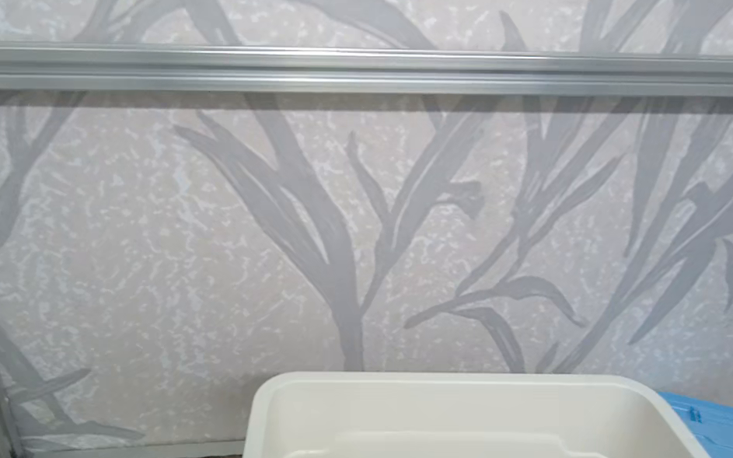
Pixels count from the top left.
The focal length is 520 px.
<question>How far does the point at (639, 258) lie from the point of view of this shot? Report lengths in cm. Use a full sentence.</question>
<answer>The distance from the camera to the point at (639, 258) is 60.2 centimetres.</answer>
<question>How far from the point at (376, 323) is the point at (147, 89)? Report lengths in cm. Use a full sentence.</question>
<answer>The distance from the point at (147, 89) to the point at (376, 323) is 32.0 centimetres.</answer>
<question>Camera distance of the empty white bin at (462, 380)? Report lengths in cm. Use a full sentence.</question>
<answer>The camera sees the empty white bin at (462, 380) at a depth of 43.3 centimetres.</answer>
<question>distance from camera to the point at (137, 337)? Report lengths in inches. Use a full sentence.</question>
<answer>The depth of the point at (137, 337) is 21.0 inches.</answer>
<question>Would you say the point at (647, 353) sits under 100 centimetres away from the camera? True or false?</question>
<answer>true</answer>
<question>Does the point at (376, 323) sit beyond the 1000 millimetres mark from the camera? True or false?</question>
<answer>false</answer>
